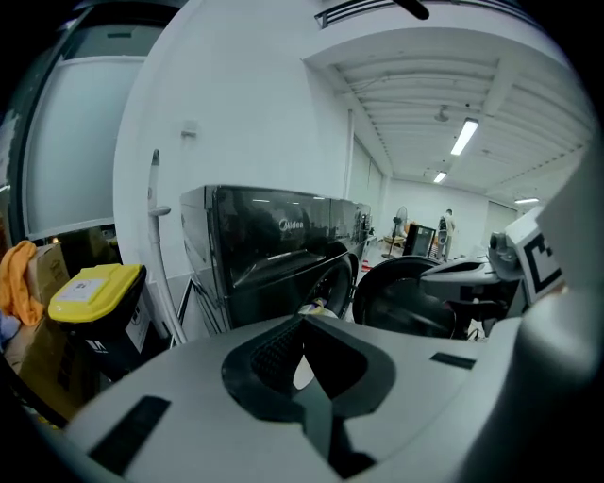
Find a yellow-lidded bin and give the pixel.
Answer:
(94, 282)

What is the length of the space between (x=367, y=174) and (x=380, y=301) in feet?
12.654

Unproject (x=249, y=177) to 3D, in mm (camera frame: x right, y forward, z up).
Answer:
(-351, 892, 440)

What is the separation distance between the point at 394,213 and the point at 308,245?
21.313 ft

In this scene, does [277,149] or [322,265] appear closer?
[322,265]

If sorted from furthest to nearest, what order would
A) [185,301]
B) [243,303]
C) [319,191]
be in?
[319,191]
[185,301]
[243,303]

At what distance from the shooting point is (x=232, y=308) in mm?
164

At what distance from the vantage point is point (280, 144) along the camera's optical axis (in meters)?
1.008

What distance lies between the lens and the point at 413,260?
1.335ft

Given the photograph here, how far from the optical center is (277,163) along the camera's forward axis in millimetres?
1040

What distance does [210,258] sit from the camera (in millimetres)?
163

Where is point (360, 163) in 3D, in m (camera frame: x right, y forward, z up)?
(1.366, 2.911, 1.817)

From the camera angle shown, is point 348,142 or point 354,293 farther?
point 348,142

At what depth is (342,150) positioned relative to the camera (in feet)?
5.852

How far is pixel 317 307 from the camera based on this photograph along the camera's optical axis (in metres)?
0.616

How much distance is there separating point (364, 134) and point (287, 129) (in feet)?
7.730

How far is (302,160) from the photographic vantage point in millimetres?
1240

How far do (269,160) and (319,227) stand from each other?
0.963m
